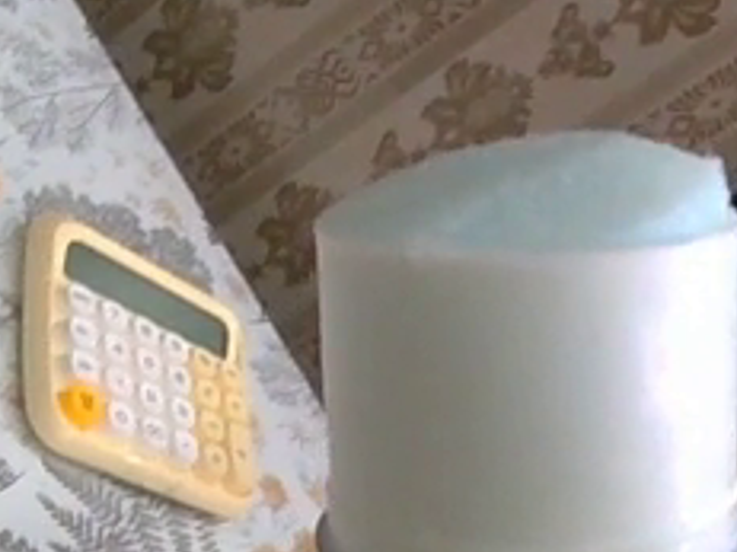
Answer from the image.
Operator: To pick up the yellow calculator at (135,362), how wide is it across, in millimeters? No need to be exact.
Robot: 125mm
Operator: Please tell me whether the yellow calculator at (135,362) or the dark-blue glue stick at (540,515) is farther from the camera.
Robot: The yellow calculator
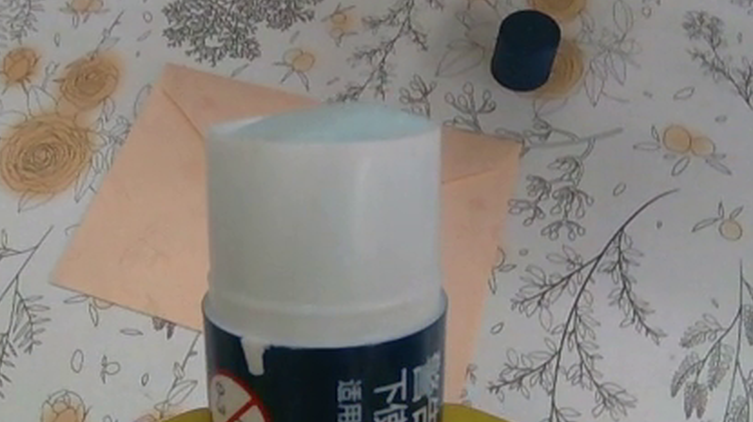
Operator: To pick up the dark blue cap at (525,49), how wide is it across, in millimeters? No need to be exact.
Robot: 25mm
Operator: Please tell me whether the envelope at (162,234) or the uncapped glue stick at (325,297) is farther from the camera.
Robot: The envelope
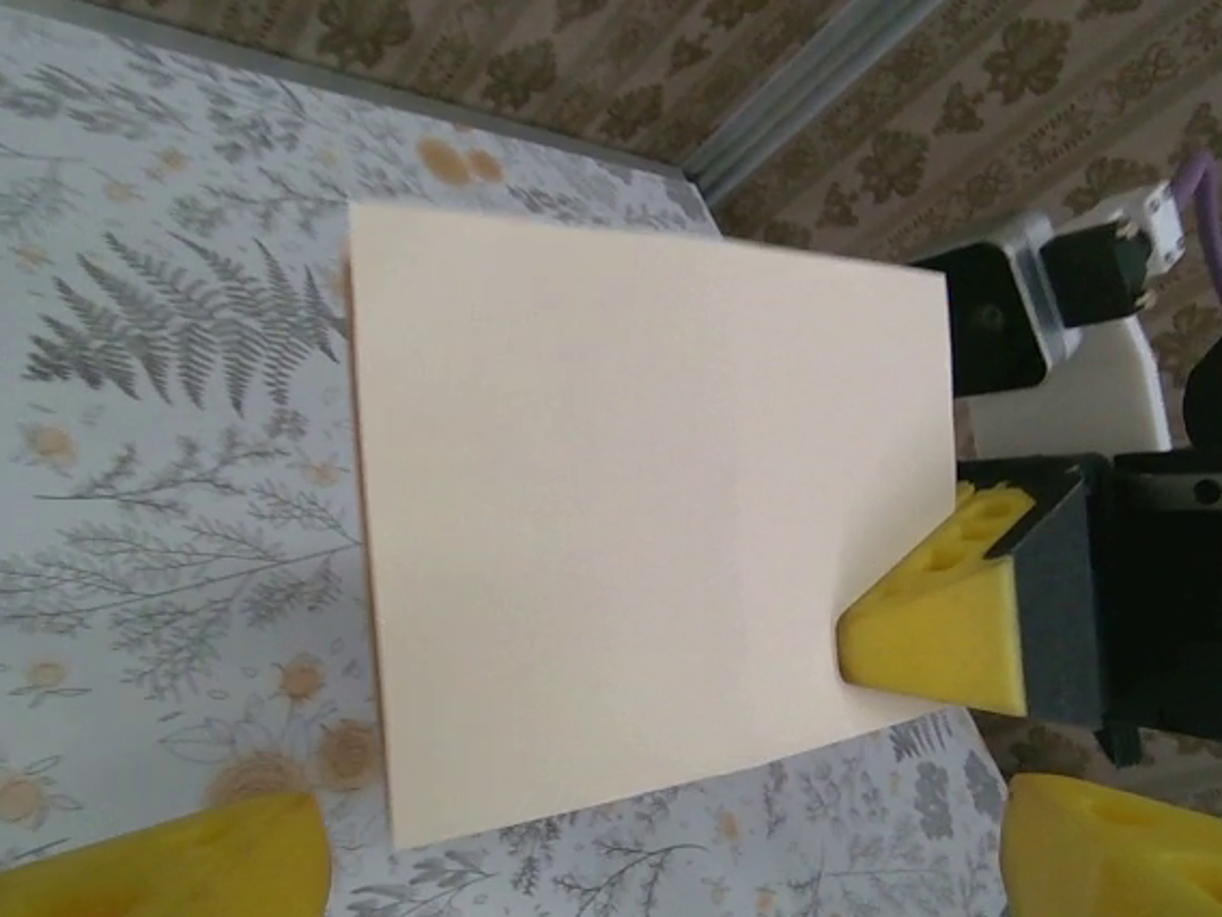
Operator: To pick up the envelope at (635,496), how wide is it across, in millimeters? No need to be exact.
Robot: 99mm
